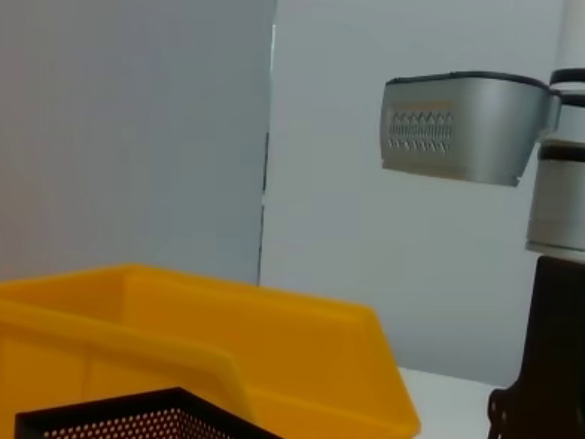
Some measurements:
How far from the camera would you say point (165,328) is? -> It's about 57.4 centimeters away.
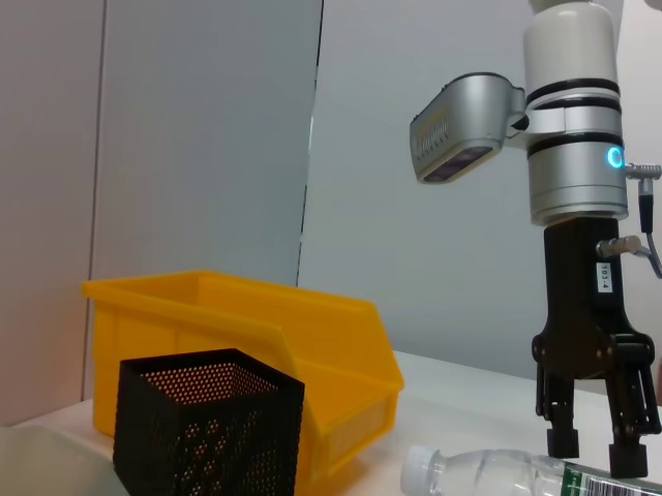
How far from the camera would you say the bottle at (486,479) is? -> It's about 38.7 centimeters away.
